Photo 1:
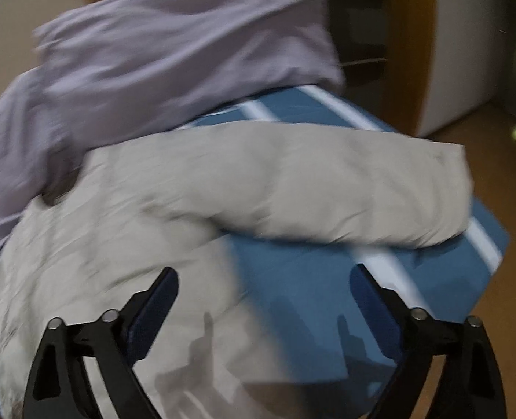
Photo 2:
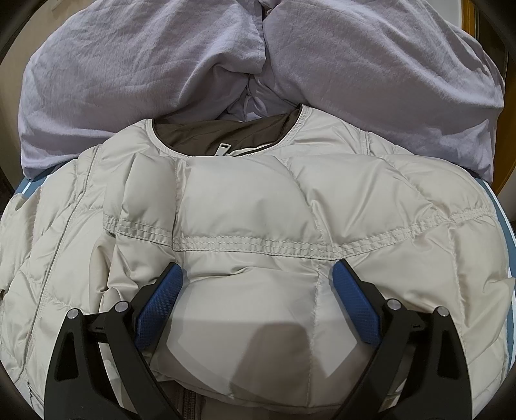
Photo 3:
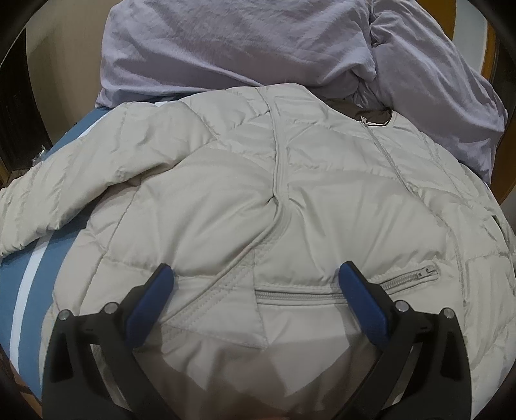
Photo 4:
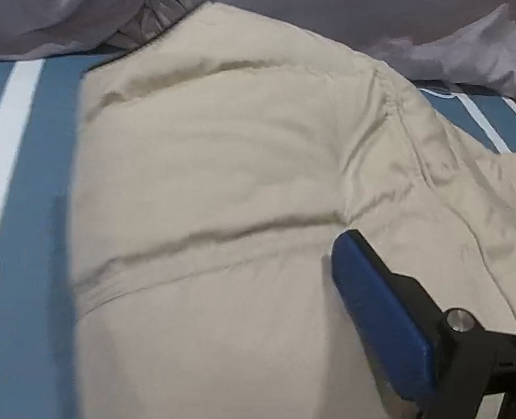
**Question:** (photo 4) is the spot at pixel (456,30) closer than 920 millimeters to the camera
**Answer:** Yes.

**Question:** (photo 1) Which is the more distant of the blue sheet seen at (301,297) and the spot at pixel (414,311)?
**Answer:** blue sheet seen at (301,297)

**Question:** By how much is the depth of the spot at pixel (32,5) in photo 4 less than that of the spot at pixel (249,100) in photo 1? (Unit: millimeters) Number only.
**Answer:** 117

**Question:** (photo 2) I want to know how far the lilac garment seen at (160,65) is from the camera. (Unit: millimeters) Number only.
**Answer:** 177

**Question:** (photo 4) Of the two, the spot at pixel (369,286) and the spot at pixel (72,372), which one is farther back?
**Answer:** spot at pixel (72,372)

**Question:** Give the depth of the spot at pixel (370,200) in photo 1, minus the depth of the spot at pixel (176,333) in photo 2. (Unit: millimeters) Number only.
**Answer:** 111

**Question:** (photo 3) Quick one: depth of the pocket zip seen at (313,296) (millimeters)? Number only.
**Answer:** 84

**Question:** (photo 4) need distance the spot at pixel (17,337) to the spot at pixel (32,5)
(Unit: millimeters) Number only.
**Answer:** 284

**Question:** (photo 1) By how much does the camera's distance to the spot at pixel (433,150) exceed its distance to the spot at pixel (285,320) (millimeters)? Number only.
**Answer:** 43

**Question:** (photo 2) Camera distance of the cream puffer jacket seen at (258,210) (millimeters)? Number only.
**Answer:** 117

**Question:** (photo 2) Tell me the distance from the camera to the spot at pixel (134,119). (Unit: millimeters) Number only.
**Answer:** 220

